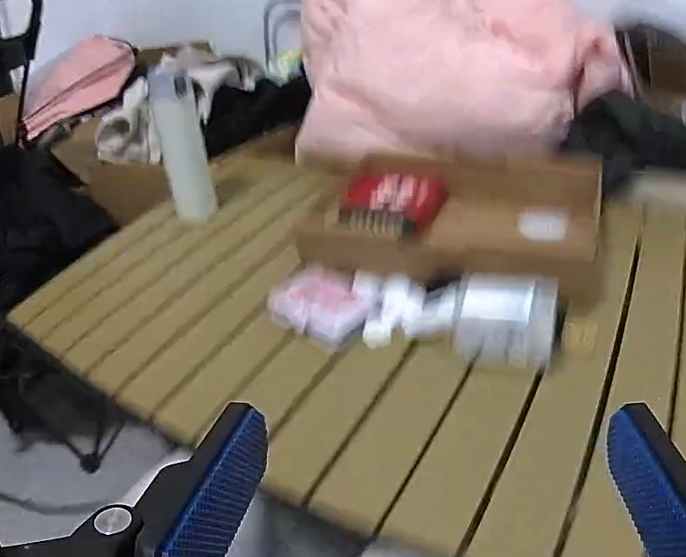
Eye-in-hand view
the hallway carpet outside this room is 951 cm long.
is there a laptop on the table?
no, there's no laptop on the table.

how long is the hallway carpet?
951 cm

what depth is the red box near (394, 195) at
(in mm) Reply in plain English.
Roughly 673 millimetres from the viewpoint.

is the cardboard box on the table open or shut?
it's open at the top.

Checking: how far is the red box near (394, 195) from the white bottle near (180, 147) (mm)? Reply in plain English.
About 305 millimetres apart.

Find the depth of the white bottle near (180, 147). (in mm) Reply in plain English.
Approximately 714 millimetres.

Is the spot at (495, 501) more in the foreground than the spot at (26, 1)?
Yes.

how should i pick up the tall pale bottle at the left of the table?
grip it gently around the middle and lift it straight up so it doesn't tip.

